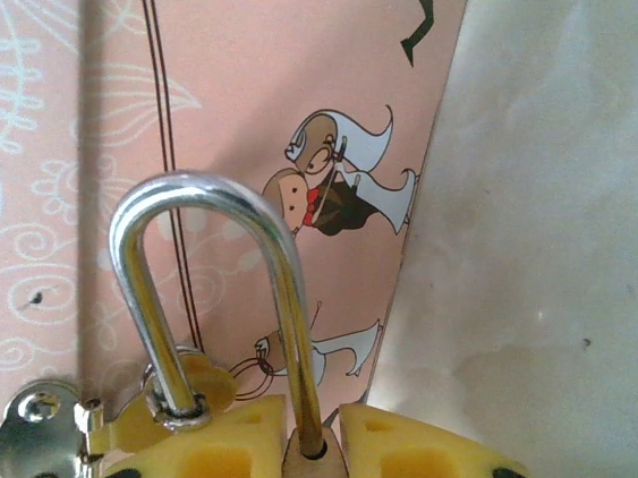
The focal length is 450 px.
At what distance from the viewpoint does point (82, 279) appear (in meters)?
0.070

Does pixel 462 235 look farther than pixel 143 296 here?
Yes

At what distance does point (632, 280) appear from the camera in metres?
0.071

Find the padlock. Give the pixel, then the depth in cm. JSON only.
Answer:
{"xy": [137, 273], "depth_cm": 6.5}

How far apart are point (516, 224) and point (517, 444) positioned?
0.141 ft

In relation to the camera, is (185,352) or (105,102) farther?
(185,352)

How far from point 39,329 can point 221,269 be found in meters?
0.031

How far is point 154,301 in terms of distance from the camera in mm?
69

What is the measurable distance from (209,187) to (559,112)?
2.42 inches

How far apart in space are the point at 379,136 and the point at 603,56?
0.040 metres

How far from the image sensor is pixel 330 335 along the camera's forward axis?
4.08 inches

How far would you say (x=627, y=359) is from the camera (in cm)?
7.1

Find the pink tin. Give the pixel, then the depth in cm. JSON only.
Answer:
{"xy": [226, 79], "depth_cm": 7.1}

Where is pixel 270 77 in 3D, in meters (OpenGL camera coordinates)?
(-0.008, 0.027, -0.076)

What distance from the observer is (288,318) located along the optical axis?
0.240ft

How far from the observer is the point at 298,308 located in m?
0.073

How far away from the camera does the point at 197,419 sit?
75mm

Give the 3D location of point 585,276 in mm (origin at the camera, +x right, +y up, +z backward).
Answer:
(45, -6, -76)
